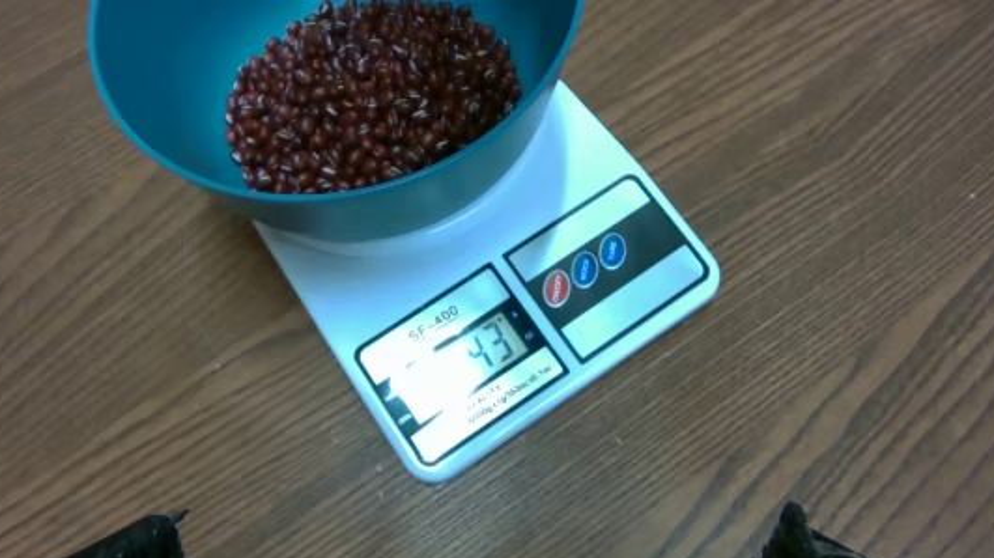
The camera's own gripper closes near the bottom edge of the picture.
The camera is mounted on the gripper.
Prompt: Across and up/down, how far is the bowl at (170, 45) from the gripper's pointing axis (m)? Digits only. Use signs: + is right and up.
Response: -0.122, 0.071

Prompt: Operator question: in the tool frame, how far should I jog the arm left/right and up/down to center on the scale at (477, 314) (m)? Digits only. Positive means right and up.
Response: -0.002, -0.029

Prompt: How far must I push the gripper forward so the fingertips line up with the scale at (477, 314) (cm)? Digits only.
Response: 15.7

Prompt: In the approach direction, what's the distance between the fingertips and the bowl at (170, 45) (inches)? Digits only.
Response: 7.5

